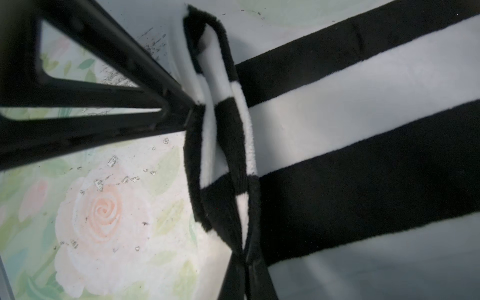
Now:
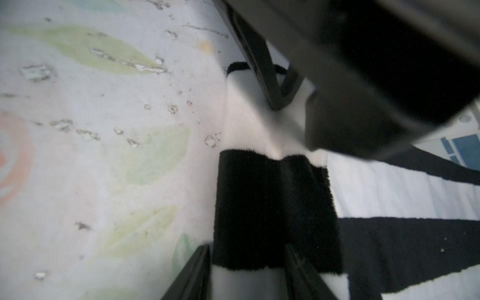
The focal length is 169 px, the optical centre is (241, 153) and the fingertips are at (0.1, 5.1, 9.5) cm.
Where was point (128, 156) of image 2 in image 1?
[152, 181]
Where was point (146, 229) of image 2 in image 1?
[171, 216]
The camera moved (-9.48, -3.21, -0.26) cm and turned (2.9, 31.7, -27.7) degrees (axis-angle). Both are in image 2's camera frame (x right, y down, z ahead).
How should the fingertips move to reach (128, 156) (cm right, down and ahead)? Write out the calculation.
Match in image 1: (152, 181)
Lens distortion: small
Without the rotation = (152, 181) rotated by (-2.9, -31.7, 27.7) degrees = (-52, 101)
Shift in x = -52 − 128 = -180 px
Pixels from centre = -52 − 241 = -293 px
Depth = (focal length × move right − pixels from centre × move ahead) / shift = (169 × (-9.48) − (-293) × (-0.26)) / (-180) = (-1602.12 − 76.18) / (-180) = -1678.3 / (-180) = 9.3 cm
Right of the camera = (x − centre x) × depth / focal length = (128 − 241) × 9.3 / 169 = -6.2 cm
Down from the camera = (y − centre y) × depth / focal length = (156 − 153) × 9.3 / 169 = 0.2 cm
Offset = (right, down, depth) − fingertips = (-6.2, 0.2, 9.3) − (0.1, 5.1, 9.5) = (-6.3, -4.9, -0.2) cm
Between the fingers? no
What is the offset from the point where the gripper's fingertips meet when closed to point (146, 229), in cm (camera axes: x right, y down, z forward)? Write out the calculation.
Match in image 1: (171, 216)
Lens distortion: small
Without the rotation = (171, 216) rotated by (-2.9, -31.7, 27.7) degrees = (-44, 171)
Shift in x = -44 − 146 = -190 px
Pixels from centre = -44 − 241 = -285 px
Depth = (focal length × move right − pixels from centre × move ahead) / shift = (169 × (-9.48) − (-285) × (-0.26)) / (-190) = (-1602.12 − 74.1) / (-190) = -1676.22 / (-190) = 8.8 cm
Right of the camera ≈ -5.0 cm
Down from the camera ≈ 3.7 cm
Offset = (right, down, depth) − fingertips = (-5.0, 3.7, 8.8) − (0.1, 5.1, 9.5) = (-5.1, -1.4, -0.7) cm
Between the fingers? no
